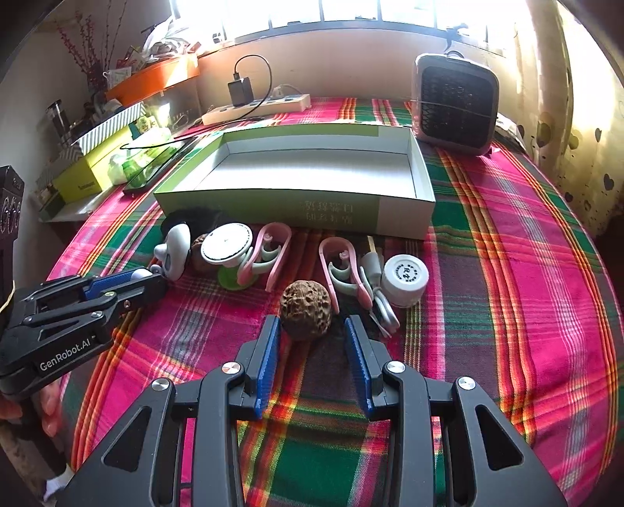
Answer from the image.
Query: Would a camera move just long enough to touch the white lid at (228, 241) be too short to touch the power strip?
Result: yes
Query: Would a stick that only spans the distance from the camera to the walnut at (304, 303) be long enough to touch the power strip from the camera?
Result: no
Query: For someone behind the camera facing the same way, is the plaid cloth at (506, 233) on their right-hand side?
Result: yes
